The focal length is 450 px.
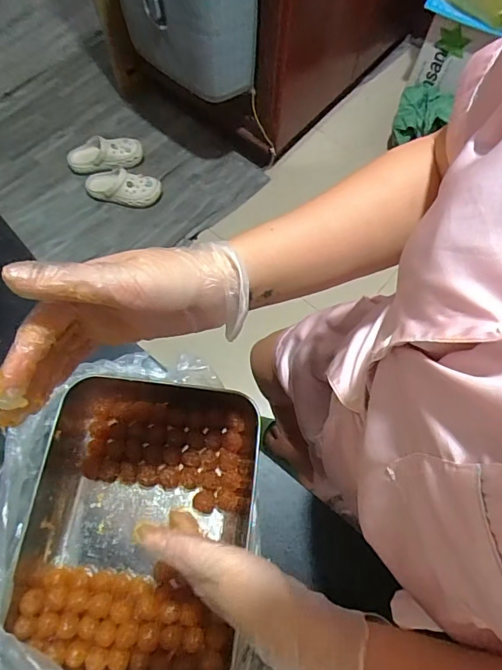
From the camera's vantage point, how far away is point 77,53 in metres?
1.86

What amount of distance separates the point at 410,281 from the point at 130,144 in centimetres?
164.6

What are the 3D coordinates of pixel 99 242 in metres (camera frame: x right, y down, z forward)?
(-0.504, -0.308, 1.515)

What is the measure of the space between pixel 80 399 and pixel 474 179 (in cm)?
41.6

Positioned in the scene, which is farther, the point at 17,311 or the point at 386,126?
the point at 386,126

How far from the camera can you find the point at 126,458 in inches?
17.91

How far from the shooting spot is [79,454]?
1.537ft

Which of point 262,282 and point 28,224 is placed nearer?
point 262,282

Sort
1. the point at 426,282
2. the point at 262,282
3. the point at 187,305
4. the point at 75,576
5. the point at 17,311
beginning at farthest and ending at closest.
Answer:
the point at 17,311
the point at 75,576
the point at 262,282
the point at 187,305
the point at 426,282

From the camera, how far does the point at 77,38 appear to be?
1820 millimetres

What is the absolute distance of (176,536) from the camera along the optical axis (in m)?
0.32

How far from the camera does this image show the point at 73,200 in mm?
1589

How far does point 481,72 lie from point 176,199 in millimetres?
1417

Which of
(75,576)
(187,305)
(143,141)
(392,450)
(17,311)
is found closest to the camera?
(392,450)

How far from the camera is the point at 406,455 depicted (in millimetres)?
235

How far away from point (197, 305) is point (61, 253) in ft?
4.57

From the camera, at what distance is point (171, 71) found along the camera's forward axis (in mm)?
1340

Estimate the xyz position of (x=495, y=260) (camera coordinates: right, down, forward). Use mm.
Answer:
(102, -31, 184)

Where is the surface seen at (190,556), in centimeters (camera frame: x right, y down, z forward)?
(-4.1, 15.1, 30.9)

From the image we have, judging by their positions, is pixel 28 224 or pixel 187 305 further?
pixel 28 224

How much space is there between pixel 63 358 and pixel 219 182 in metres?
1.43

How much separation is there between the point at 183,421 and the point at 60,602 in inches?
7.35

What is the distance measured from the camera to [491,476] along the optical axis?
18.0 cm
